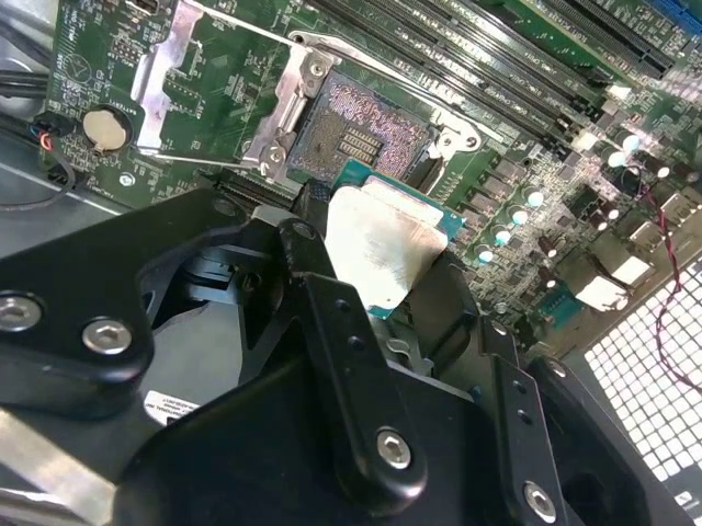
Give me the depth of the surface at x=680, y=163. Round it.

About 9 inches.

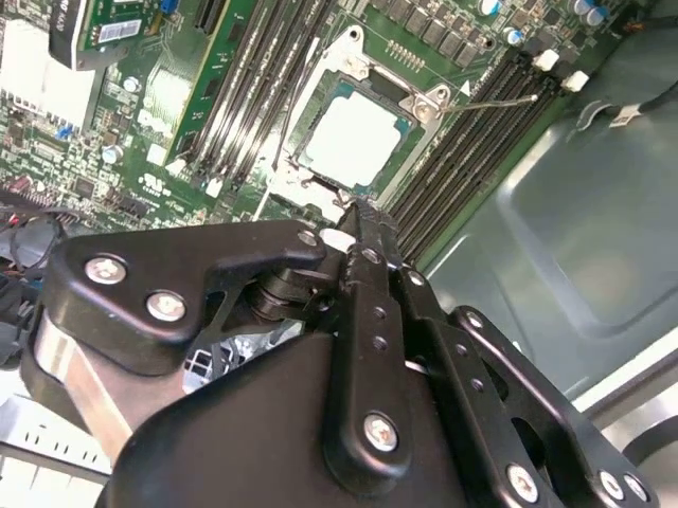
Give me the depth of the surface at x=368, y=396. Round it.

About 3 inches.

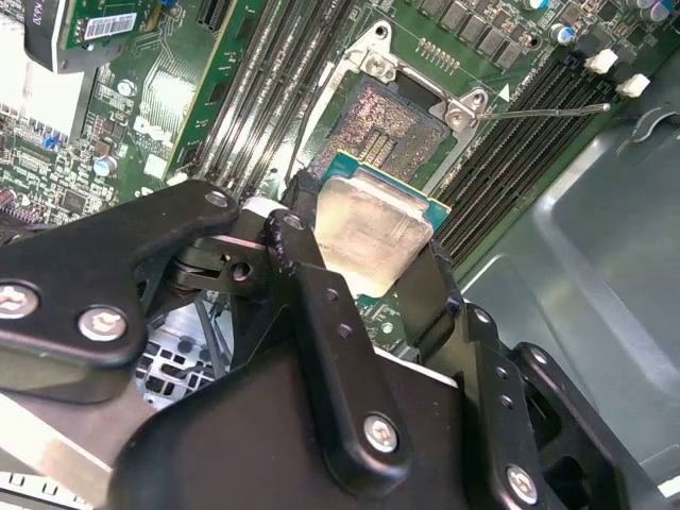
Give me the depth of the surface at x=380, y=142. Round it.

About 8 inches.

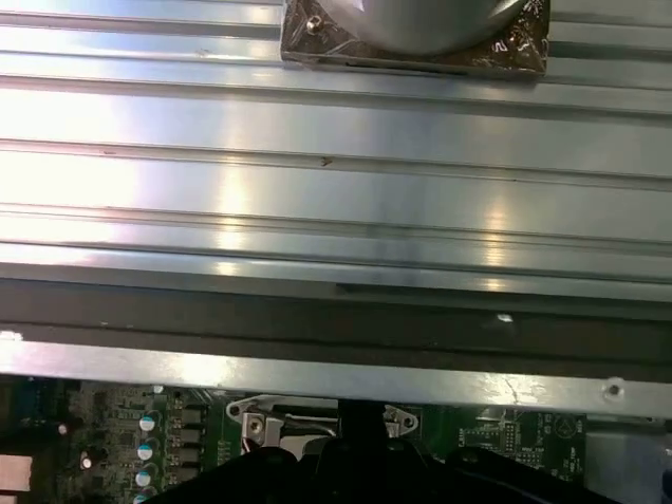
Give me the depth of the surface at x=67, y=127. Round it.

About 10 inches.

